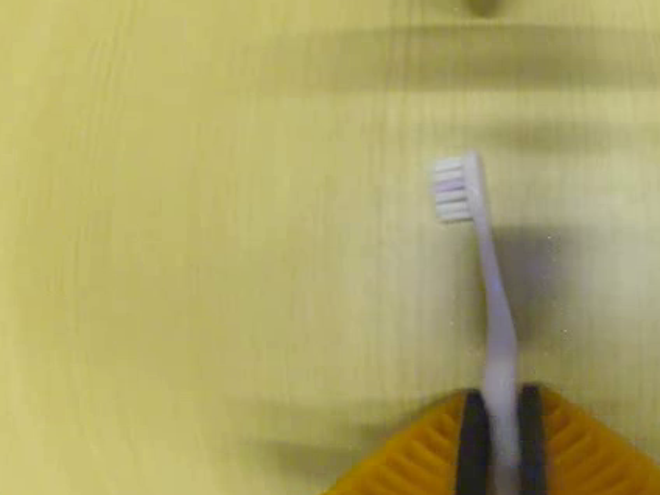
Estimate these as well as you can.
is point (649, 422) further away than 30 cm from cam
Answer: No
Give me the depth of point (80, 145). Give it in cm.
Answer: 19.3 cm
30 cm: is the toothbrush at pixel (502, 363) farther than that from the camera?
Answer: No
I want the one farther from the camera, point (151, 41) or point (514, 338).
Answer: Point (151, 41)
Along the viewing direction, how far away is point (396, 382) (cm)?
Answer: 14.8 cm
